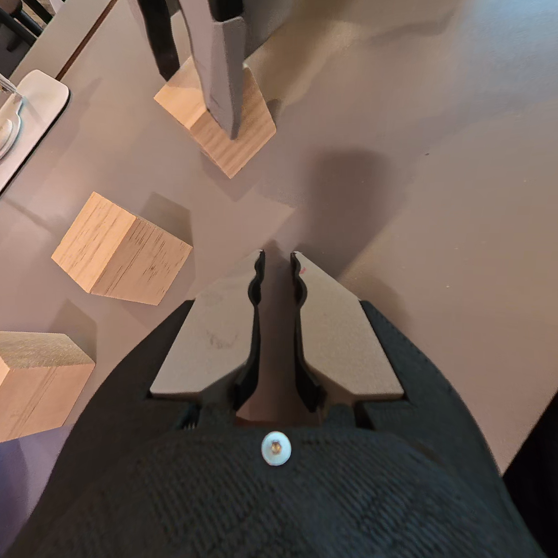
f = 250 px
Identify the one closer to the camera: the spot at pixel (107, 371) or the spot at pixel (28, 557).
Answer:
The spot at pixel (28, 557) is the nearer one.
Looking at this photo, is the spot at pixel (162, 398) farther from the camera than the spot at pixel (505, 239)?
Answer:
No.
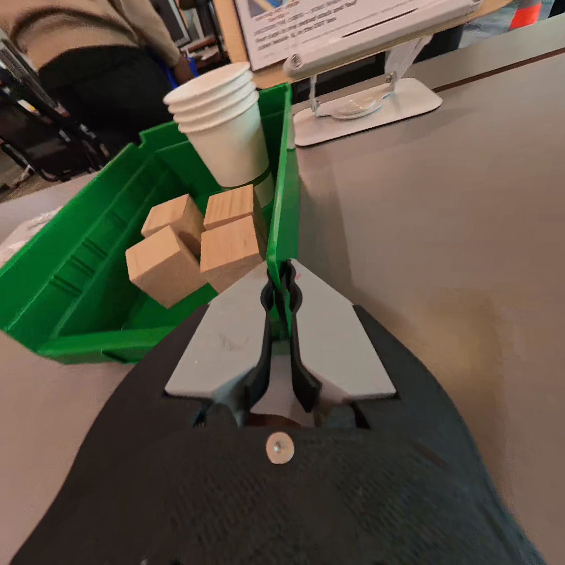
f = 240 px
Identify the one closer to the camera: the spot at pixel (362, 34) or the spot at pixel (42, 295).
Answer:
The spot at pixel (42, 295) is the nearer one.
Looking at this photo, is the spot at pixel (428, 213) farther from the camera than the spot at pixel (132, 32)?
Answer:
No.
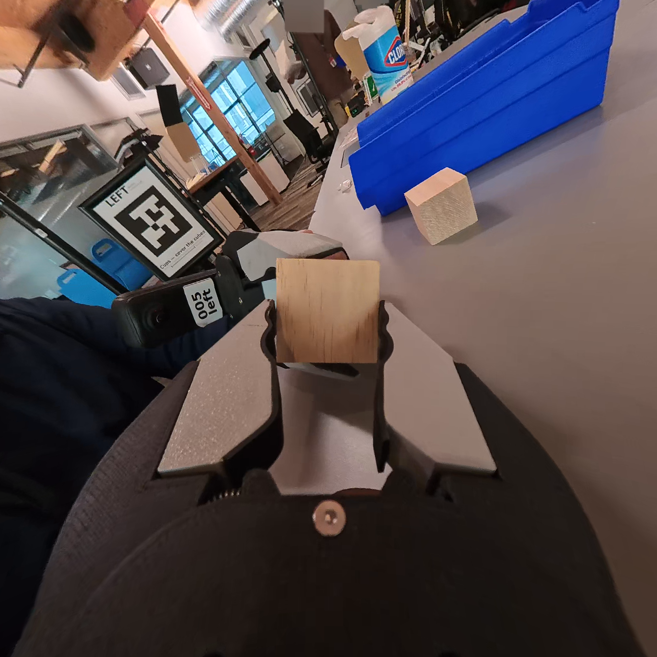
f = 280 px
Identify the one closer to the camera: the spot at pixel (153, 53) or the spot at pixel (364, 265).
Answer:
The spot at pixel (364, 265) is the nearer one.
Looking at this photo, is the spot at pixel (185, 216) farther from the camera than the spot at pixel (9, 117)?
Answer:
No.
